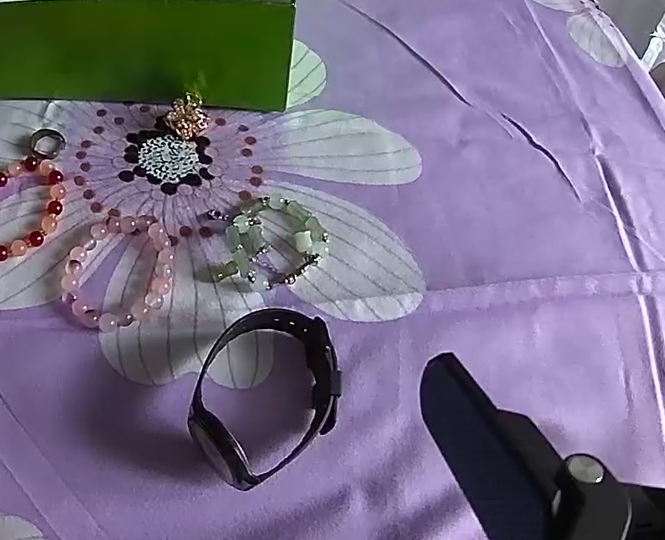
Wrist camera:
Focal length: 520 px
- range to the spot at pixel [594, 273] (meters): 0.270
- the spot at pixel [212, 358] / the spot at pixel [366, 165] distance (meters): 0.136
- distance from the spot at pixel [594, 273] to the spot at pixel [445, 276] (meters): 0.096
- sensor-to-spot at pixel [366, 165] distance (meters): 0.277
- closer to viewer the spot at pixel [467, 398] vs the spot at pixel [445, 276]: spot at pixel [467, 398]
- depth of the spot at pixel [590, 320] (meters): 0.255
